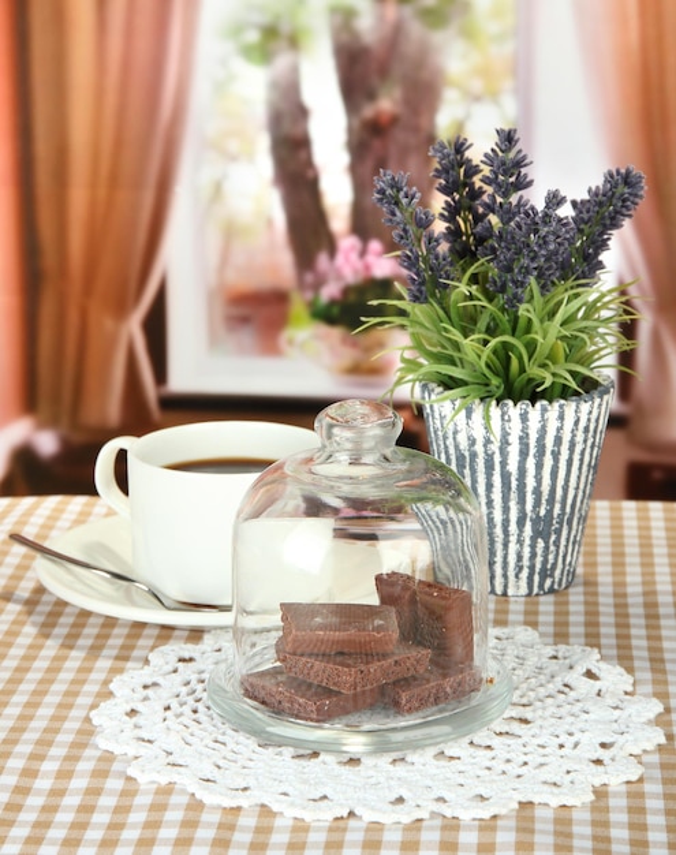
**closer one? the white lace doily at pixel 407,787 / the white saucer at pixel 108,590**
Looks like the white lace doily.

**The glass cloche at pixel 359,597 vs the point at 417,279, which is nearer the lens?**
The glass cloche at pixel 359,597 is nearer the lens.

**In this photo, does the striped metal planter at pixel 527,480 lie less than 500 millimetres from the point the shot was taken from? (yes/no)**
no

